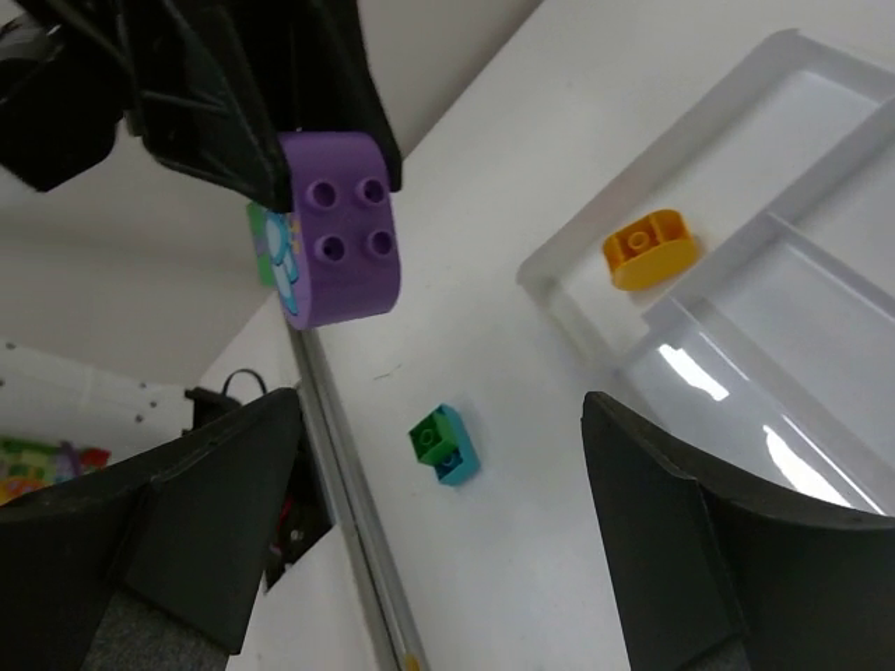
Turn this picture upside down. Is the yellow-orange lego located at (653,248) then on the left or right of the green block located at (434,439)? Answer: left
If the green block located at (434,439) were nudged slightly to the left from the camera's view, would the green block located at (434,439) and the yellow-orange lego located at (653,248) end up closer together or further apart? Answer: further apart
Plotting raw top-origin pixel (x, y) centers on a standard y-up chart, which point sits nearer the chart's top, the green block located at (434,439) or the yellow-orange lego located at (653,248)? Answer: the green block
